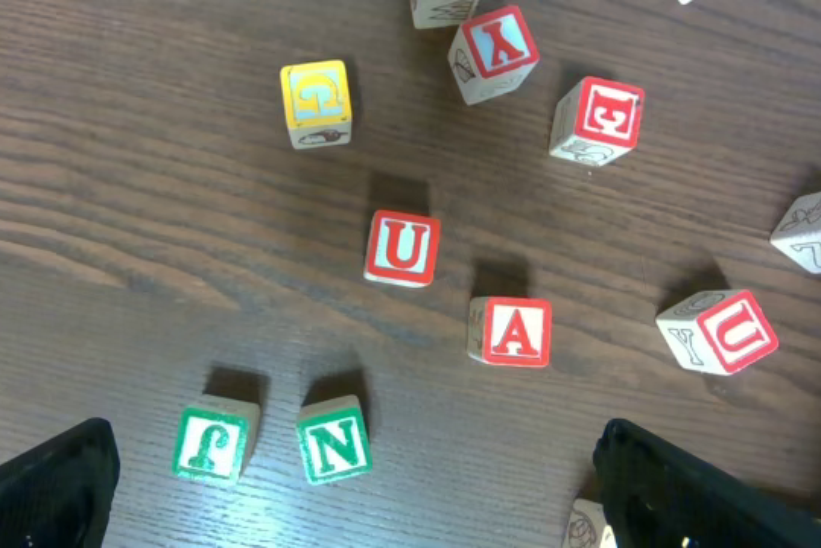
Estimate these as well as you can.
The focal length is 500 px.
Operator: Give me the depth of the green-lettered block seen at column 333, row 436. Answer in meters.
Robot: approximately 0.216 meters
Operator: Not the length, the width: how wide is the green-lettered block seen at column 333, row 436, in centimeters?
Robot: approximately 2.9 centimeters
